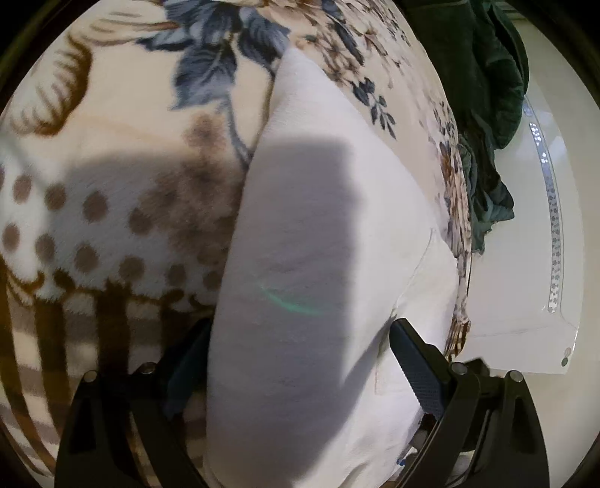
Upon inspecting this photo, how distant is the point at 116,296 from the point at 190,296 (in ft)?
0.10

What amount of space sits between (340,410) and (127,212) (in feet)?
0.39

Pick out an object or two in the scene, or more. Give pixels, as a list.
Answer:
- dark green garment (484, 112)
- white cotton pants (338, 232)

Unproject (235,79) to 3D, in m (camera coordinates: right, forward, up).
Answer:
(-0.033, 0.088, 0.087)

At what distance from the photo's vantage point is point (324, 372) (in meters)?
0.08

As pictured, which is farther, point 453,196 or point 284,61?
point 453,196

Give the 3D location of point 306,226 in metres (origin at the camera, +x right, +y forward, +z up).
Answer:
(0.002, 0.084, 0.009)

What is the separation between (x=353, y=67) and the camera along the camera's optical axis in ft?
0.47

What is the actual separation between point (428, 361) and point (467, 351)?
696 mm

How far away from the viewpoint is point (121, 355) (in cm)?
6.4

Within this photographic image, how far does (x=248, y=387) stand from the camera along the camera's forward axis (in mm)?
76

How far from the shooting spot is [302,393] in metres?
0.08

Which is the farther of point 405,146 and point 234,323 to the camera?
point 405,146

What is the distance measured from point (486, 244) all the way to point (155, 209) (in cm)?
79.4

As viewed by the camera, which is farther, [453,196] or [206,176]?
[453,196]

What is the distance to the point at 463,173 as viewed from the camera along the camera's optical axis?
1.447 ft

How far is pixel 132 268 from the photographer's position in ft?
0.22

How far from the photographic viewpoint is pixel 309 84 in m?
0.09
